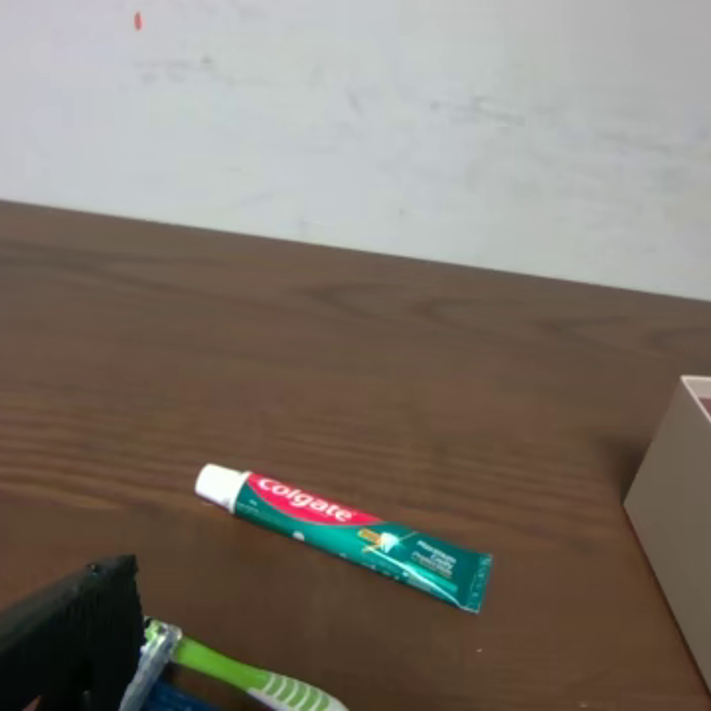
When swapping the green toothbrush at (196, 654) and the tube at (441, 569), which object travels toward the left of the frame: the green toothbrush at (196, 654) or the tube at (441, 569)?
the tube
Which direction, left or right, in the image should the tube at (441, 569) be carried to place it onto the green toothbrush at (196, 654)?
left
